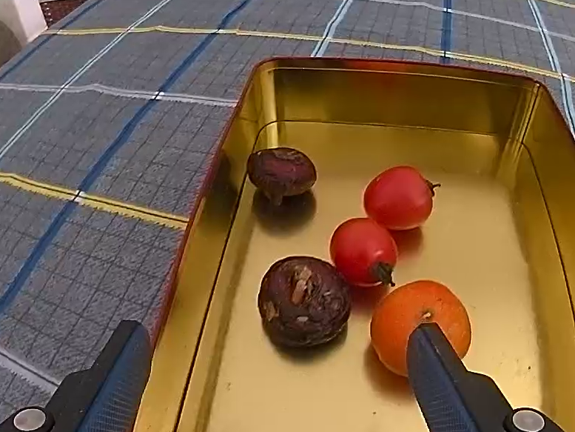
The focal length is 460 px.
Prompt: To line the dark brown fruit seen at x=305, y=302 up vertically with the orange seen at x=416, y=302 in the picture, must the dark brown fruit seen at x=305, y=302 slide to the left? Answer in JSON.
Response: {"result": "no"}

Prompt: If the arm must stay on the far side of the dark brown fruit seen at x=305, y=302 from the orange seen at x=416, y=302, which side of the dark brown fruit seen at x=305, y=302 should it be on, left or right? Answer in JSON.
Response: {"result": "left"}

